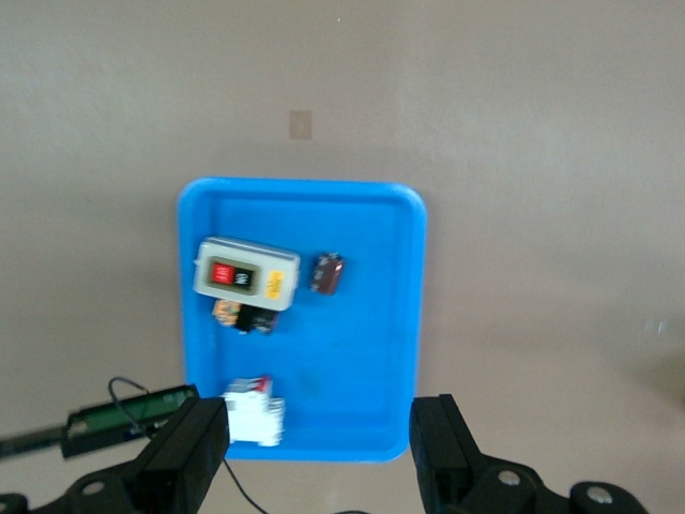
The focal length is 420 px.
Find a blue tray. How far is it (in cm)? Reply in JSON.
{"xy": [396, 320], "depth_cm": 48.7}
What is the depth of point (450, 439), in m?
0.116
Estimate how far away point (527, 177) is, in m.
0.455
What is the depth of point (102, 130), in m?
0.444
